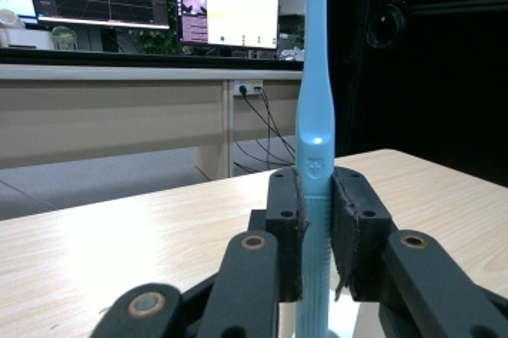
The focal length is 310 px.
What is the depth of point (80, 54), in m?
0.84
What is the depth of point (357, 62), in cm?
142.9
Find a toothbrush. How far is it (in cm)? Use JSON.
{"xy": [316, 129], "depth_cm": 9.4}
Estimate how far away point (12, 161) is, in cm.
119.1
